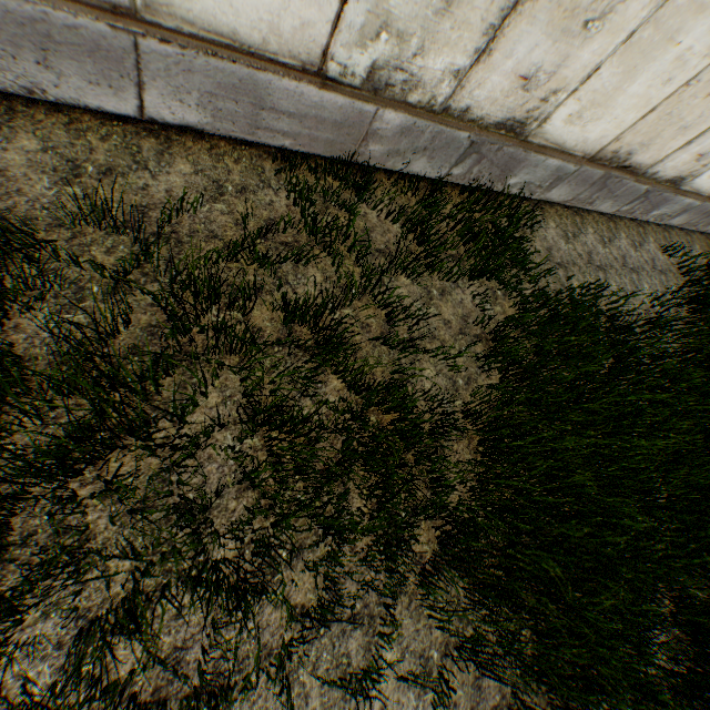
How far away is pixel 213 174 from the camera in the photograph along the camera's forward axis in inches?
123

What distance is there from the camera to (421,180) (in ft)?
13.0

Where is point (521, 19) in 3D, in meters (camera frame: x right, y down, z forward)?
(1.27, -2.56, 2.71)

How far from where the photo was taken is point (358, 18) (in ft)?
8.11

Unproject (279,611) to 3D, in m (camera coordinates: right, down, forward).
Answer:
(-0.50, 1.68, 2.32)

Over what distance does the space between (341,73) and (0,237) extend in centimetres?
261

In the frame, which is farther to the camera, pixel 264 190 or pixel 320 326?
pixel 264 190

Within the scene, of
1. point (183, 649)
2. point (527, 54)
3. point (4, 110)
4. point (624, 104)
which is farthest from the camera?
point (624, 104)

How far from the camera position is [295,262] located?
3.16 m

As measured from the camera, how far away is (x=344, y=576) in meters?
2.56

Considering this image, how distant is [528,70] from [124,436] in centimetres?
434

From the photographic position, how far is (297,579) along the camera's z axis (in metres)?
2.43

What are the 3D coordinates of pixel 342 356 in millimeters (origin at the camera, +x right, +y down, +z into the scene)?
(-101, 13, 2820)

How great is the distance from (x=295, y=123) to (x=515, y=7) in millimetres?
1849

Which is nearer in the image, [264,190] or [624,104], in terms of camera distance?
[264,190]

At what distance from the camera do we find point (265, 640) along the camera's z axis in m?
2.24

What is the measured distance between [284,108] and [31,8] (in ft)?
5.14

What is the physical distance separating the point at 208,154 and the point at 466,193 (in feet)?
10.4

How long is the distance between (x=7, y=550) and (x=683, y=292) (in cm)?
958

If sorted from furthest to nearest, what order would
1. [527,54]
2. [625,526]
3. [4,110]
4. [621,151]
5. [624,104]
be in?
1. [621,151]
2. [624,104]
3. [625,526]
4. [527,54]
5. [4,110]

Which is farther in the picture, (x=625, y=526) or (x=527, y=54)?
(x=625, y=526)

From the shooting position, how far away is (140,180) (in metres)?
2.81

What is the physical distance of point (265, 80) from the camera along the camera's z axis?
2703 mm
